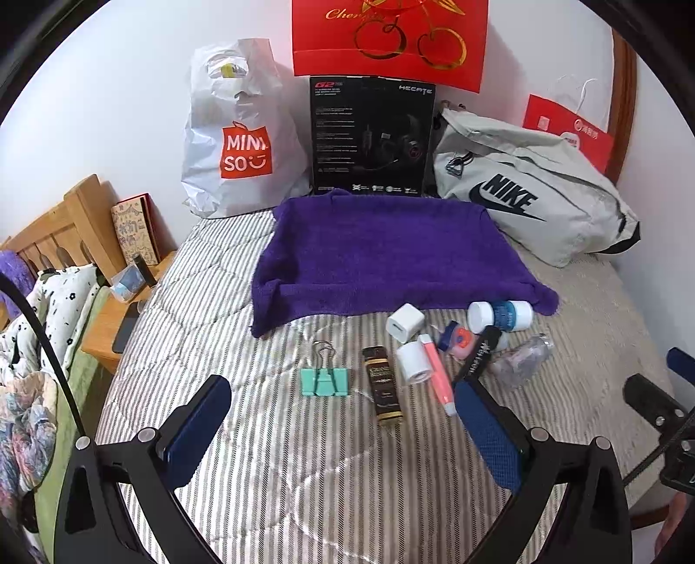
In terms of distance from the camera, is the Miniso bag at 244,157 closer or farther than the teal binder clip at 326,380?
[1] closer
[2] farther
[2] farther
If the robot picked up the teal binder clip at 326,380, which way would it have to carry it in the image to reach the Miniso bag at 244,157, down or up?
[1] down
[2] up
[2] up
To reach the black headset box at 370,124, which way would the Miniso bag at 244,157 need to slide across the image, right or left?
[1] left
[2] right
[2] right
Relative to where the white charger cube at 406,322 is in the frame, is the Miniso bag at 244,157 up or down?
[1] up
[2] down
[1] up
With the black headset box at 370,124 as the fixed target, is the white charger cube at 406,322 moved down or up in the image?
[1] up
[2] down
[1] up
